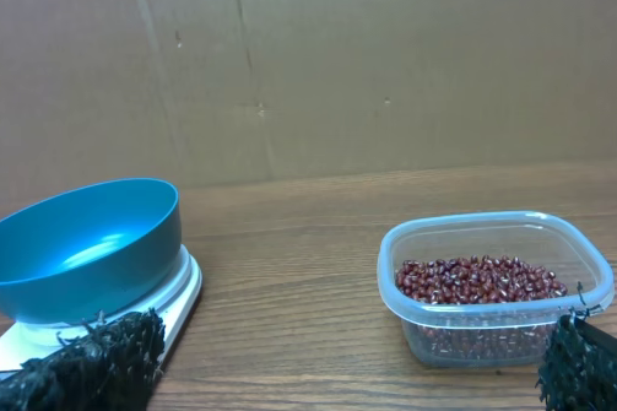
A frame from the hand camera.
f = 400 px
Left or right: where is the bowl at (482, 335) relative to the jaws?
=> right
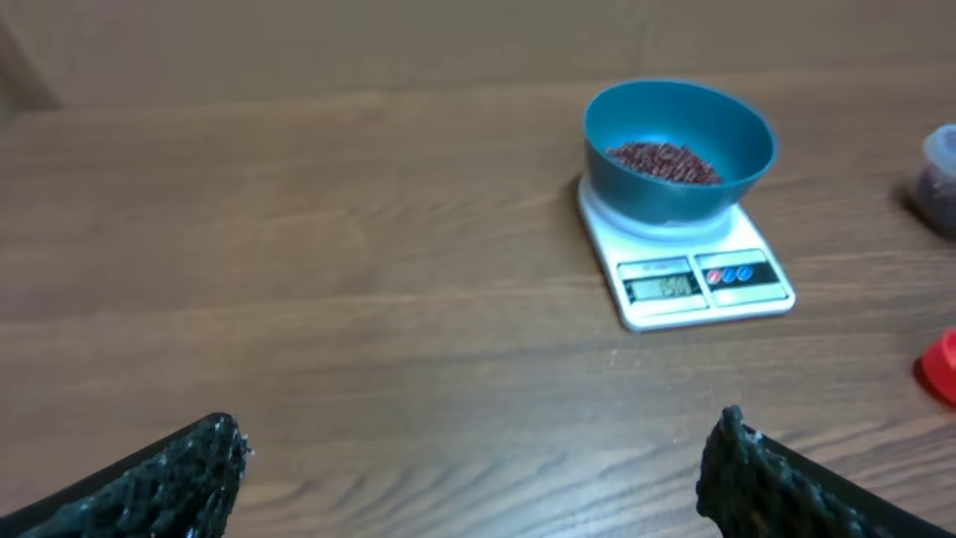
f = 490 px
Left or right: where is the scale at (695, 274) relative to the jaws?
=> right
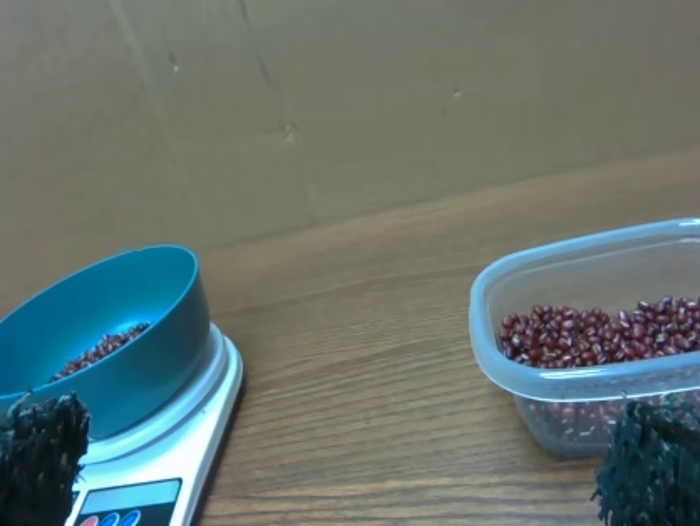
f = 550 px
Left or right: where is the bowl at (139, 287) relative to the jaws?
=> left
